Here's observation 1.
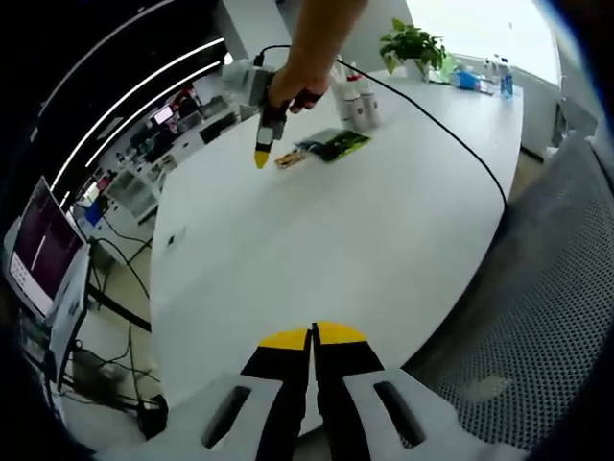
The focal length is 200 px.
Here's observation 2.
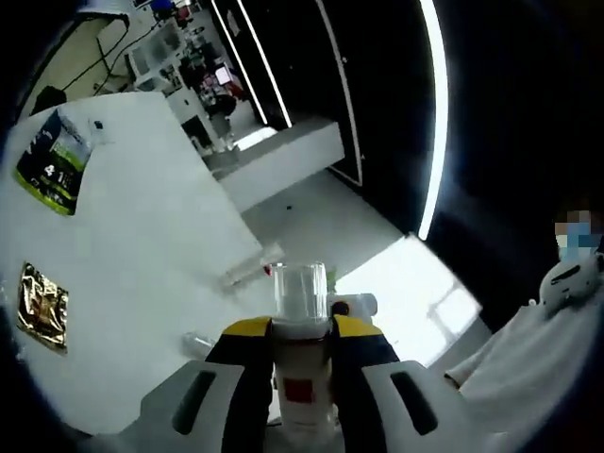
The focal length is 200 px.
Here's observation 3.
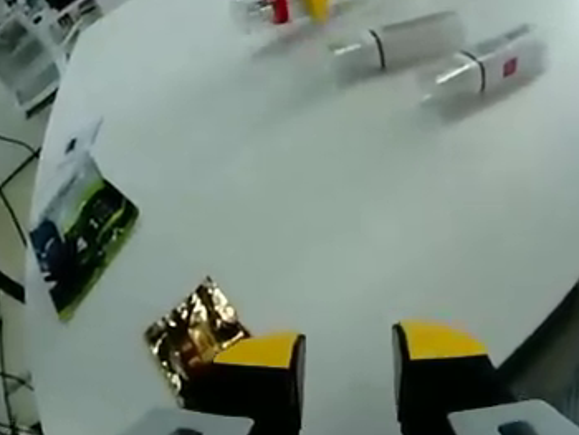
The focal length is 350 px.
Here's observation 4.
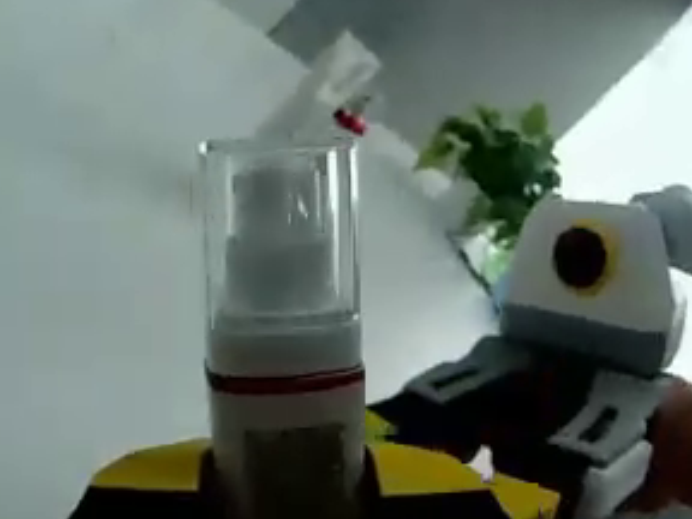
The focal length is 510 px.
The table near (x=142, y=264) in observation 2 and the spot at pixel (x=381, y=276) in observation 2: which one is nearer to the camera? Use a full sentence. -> Measured from the camera, the closer of the table near (x=142, y=264) in observation 2 and the spot at pixel (x=381, y=276) in observation 2 is the table near (x=142, y=264) in observation 2.
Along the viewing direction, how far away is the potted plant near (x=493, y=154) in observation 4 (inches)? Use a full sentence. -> The photo places the potted plant near (x=493, y=154) in observation 4 at a depth of 45 inches.
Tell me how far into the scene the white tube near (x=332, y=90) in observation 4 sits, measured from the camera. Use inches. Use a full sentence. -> The z-distance from the camera to the white tube near (x=332, y=90) in observation 4 is 17 inches.
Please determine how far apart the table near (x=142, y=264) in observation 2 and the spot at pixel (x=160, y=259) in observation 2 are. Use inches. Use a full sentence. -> Measured in 3D, the distance from the table near (x=142, y=264) in observation 2 to the spot at pixel (x=160, y=259) in observation 2 is 2 inches.
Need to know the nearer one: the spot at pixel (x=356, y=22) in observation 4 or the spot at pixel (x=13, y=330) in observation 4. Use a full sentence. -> The spot at pixel (x=356, y=22) in observation 4 and the spot at pixel (x=13, y=330) in observation 4 differ in depth, and the closer of them is the spot at pixel (x=13, y=330) in observation 4.
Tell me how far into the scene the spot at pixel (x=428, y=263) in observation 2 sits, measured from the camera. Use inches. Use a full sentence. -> Seen from the camera, the spot at pixel (x=428, y=263) in observation 2 lies at a depth of 100 inches.
